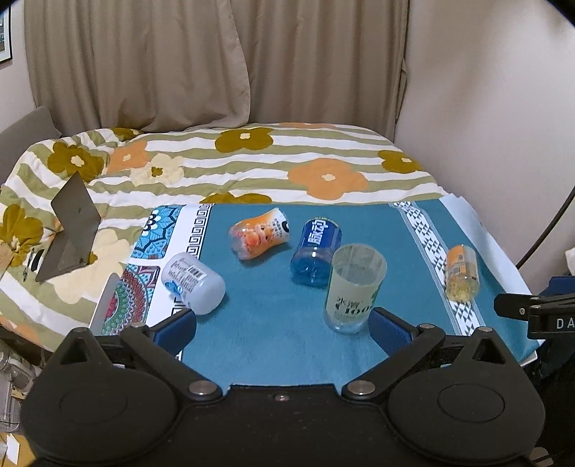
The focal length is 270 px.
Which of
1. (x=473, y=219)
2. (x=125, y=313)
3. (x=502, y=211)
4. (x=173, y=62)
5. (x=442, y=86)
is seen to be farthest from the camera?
(x=173, y=62)

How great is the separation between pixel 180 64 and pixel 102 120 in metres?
0.59

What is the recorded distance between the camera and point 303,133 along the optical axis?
1.19m

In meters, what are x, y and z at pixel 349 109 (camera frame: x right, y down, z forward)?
(0.401, -0.840, 1.405)

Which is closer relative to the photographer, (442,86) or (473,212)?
(473,212)

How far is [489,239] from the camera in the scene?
0.39m

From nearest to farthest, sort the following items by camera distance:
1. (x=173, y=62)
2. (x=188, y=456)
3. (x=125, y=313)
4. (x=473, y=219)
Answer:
1. (x=188, y=456)
2. (x=125, y=313)
3. (x=473, y=219)
4. (x=173, y=62)

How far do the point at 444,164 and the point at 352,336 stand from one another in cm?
109.1

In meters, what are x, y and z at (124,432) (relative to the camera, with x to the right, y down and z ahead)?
(-0.033, 0.038, 0.039)

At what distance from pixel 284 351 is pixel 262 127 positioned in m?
1.15

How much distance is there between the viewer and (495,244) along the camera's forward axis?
0.38 m

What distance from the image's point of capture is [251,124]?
1.27 m

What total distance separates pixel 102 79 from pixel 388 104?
65.43 inches

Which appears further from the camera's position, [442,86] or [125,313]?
[442,86]

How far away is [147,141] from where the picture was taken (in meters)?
1.13

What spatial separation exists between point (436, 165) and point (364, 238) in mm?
947

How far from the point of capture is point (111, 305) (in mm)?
333

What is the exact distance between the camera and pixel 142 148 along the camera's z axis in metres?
1.10

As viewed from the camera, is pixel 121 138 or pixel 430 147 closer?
pixel 430 147

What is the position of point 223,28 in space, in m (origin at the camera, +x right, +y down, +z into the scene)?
(-0.275, -1.039, 0.912)

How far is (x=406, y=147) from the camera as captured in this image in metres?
1.32

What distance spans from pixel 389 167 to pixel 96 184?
4.070ft

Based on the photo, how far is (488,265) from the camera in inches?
15.17
